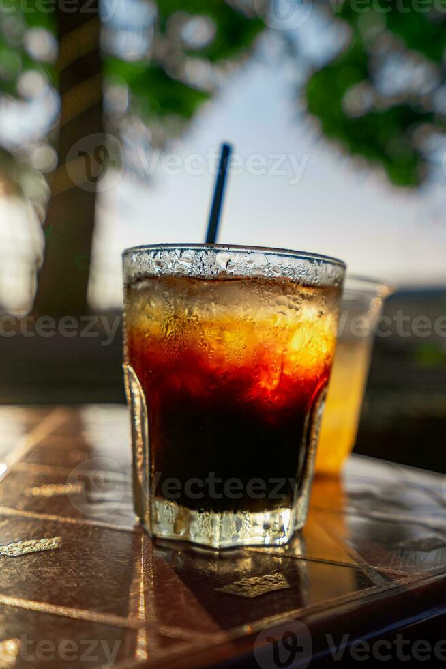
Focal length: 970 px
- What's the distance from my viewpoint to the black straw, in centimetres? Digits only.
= 39.1
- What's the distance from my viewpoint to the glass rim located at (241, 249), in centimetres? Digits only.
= 35.3
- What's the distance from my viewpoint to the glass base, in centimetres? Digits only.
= 35.2
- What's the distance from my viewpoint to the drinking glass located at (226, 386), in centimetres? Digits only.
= 36.2
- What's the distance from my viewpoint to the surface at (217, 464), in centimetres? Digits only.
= 35.9
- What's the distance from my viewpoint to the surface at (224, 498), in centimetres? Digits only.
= 35.3
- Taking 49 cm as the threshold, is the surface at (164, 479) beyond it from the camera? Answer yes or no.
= No.
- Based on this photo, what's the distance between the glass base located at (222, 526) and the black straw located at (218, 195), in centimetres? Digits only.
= 13.1
